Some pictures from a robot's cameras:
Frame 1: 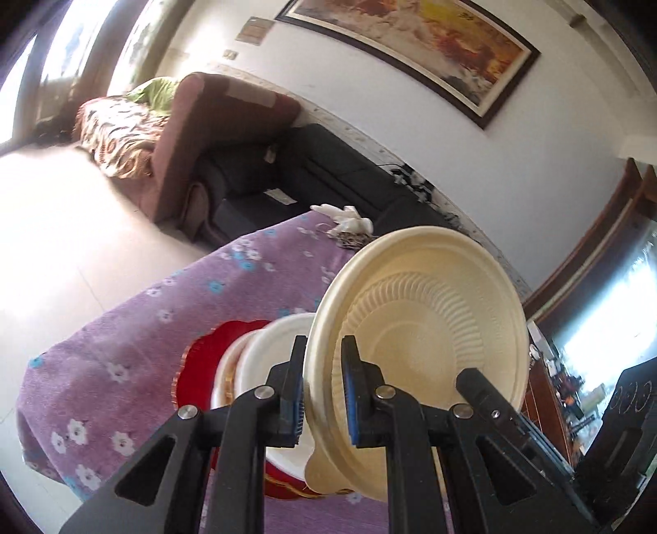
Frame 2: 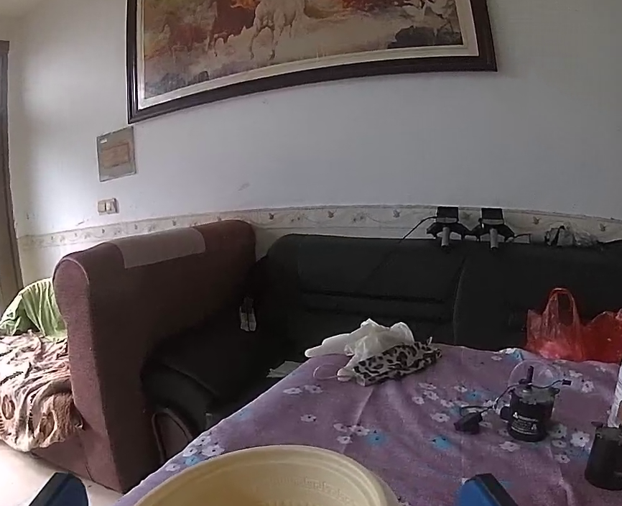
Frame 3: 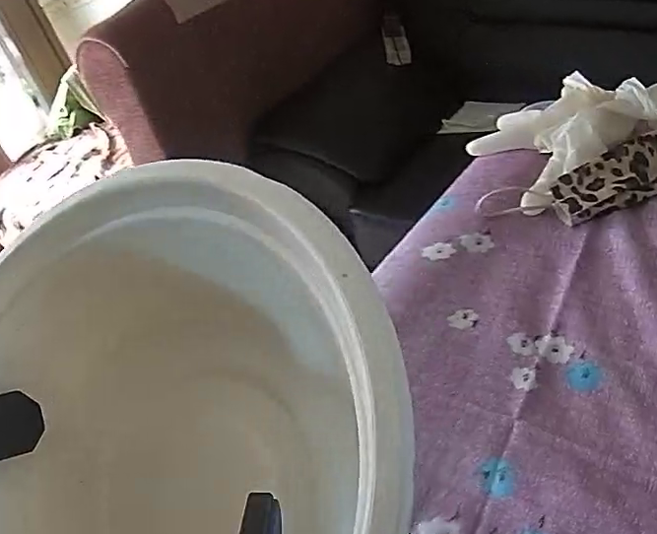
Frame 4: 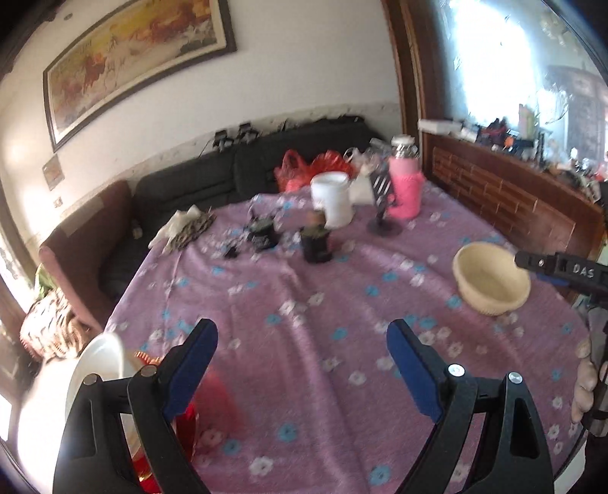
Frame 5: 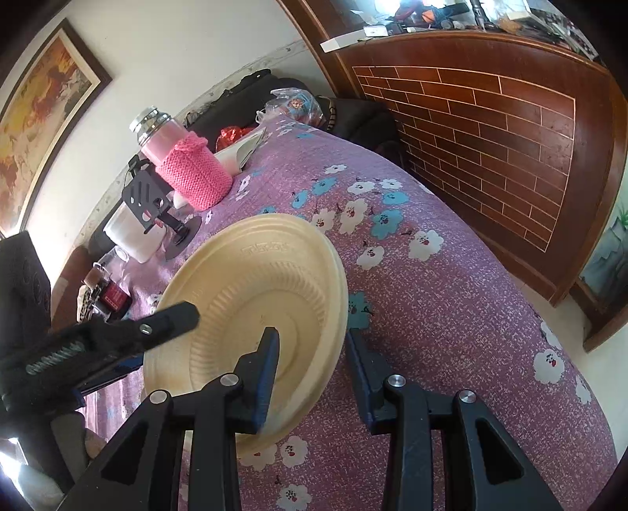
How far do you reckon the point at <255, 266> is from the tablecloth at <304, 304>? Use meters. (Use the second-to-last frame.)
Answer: 0.15
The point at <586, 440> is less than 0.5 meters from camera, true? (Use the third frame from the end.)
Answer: yes
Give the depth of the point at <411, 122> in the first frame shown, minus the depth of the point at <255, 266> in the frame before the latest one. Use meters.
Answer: 0.99
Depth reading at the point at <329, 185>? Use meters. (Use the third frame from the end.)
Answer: 1.31
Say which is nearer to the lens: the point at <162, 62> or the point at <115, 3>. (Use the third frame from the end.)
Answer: point at <162, 62>
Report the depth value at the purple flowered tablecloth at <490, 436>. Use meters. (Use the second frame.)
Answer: 0.48
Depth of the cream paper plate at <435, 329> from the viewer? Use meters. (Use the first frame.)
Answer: 0.16
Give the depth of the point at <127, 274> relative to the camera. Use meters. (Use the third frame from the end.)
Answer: 0.16
